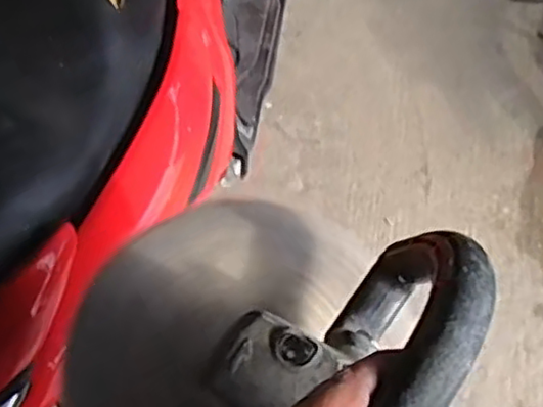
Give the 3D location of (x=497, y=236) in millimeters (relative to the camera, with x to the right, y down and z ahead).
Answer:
(490, 76, 1632)

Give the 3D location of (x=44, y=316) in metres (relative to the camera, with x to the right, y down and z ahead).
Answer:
(-0.208, 0.104, 0.596)

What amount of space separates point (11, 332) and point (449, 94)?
1.368m

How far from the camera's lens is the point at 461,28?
180.7cm

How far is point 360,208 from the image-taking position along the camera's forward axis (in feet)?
5.188

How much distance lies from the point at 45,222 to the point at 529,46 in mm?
1514

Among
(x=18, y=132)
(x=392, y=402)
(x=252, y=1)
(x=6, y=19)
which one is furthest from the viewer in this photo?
(x=252, y=1)

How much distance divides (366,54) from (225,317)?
133.8cm

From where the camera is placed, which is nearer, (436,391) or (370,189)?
(436,391)

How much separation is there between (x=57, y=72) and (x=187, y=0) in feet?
1.019

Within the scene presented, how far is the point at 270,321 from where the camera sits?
40.9 centimetres

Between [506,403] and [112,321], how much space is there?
3.971ft

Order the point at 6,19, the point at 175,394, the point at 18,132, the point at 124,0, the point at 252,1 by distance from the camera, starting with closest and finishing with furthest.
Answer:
the point at 175,394 < the point at 18,132 < the point at 6,19 < the point at 124,0 < the point at 252,1

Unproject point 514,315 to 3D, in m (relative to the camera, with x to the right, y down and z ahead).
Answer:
(0.501, 0.238, 1.548)

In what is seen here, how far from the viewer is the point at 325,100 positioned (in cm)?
165.1

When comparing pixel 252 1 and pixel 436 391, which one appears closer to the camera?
pixel 436 391

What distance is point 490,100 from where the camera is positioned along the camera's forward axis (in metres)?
1.730

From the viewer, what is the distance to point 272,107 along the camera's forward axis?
1.611 metres

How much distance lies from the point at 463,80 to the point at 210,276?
140.4 cm

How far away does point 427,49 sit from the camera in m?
1.758

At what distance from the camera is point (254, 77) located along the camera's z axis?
126.5 centimetres

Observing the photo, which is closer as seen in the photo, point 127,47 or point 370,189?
point 127,47

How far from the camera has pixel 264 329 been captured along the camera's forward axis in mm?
405
